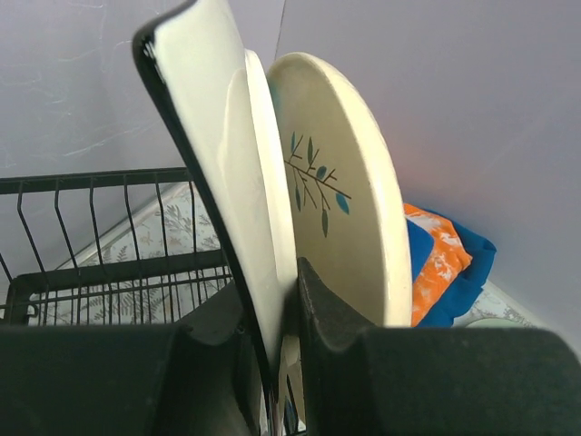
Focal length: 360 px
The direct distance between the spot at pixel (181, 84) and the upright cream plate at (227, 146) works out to 0.8in.
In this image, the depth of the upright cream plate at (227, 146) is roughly 3.0in.
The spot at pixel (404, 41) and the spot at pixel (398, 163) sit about 7.3in from each other.
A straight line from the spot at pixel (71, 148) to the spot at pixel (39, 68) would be 3.9in long.
